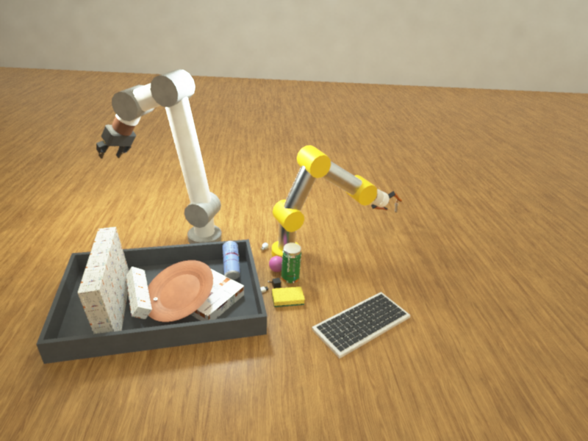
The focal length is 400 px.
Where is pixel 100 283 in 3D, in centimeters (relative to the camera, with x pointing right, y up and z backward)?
(-50.1, -16.3, -104.7)

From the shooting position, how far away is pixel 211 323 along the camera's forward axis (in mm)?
1136

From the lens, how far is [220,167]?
220.1cm

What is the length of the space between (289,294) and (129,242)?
0.682 meters

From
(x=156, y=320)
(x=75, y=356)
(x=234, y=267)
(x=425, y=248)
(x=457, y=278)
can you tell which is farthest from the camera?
(x=425, y=248)

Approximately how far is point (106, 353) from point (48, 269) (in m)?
0.491

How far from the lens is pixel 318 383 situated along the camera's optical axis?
1.075 meters

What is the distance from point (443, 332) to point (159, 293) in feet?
2.936

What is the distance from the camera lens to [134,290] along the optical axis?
1.220 meters

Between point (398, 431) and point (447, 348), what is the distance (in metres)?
0.334

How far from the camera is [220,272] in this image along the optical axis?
1.439 m

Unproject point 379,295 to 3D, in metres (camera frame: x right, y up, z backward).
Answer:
(0.289, -0.252, -1.365)

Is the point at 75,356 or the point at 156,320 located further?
the point at 156,320

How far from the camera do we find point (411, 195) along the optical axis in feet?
6.754

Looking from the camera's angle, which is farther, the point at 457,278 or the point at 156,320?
the point at 457,278

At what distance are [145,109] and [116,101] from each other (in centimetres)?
9.5

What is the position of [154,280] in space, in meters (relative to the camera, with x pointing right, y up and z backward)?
(-0.449, -0.193, -1.304)

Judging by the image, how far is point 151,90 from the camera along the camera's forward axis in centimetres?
129.5

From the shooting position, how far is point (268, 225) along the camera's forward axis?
68.17 inches

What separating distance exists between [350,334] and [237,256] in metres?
0.465

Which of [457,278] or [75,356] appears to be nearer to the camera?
[75,356]

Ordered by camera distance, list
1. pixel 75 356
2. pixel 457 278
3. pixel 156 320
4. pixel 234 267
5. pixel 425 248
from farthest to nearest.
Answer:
pixel 425 248
pixel 457 278
pixel 234 267
pixel 156 320
pixel 75 356

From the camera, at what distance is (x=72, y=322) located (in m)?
1.200
